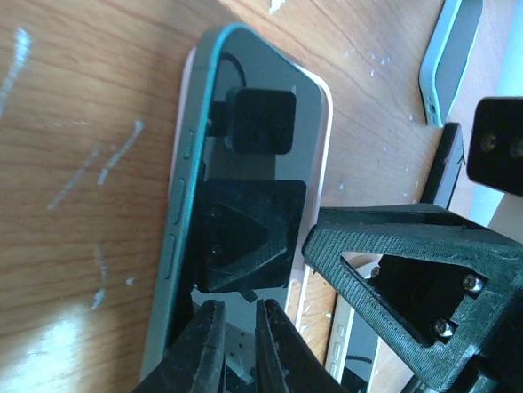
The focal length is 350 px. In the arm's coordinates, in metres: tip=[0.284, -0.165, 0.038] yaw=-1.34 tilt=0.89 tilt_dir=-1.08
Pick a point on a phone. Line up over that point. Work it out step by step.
Phone: at (450, 45)
Going straight down, the gripper lands at: (205, 304)
Error right in the image ≈ 0.280 m
Error up in the image ≈ 0.109 m
Image right, in the arm's axes = (cos(yaw), sin(yaw)) = (cos(-1.34), sin(-1.34)) = (0.229, -0.973)
Image up, in the arm's axes = (-sin(yaw), cos(yaw)) = (0.973, 0.229)
Move = error right × image right + error up × image up = 0.280 × (0.229, -0.973) + 0.109 × (0.973, 0.229) = (0.170, -0.247) m
New position = tip + move = (0.284, -0.165) + (0.170, -0.247) = (0.454, -0.412) m
Length of the move = √(0.170² + (-0.247)²) = 0.300 m
Already lined up (within 0.02 m)? 0.300 ≥ 0.02, so no
